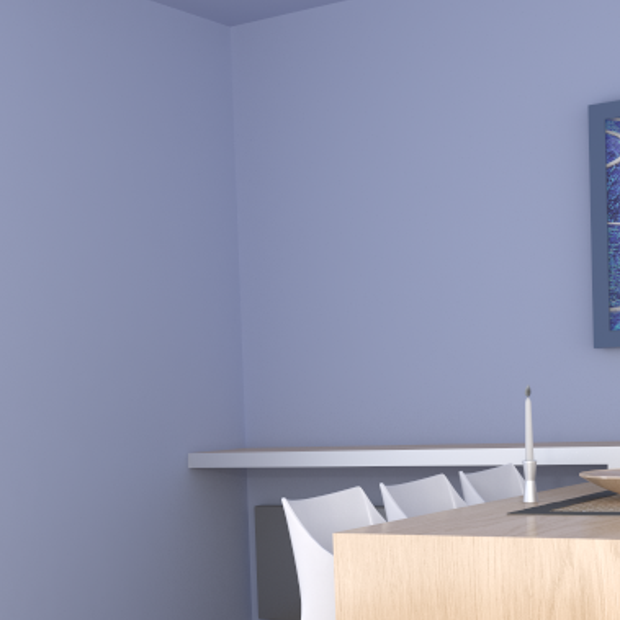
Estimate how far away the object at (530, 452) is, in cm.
429.6
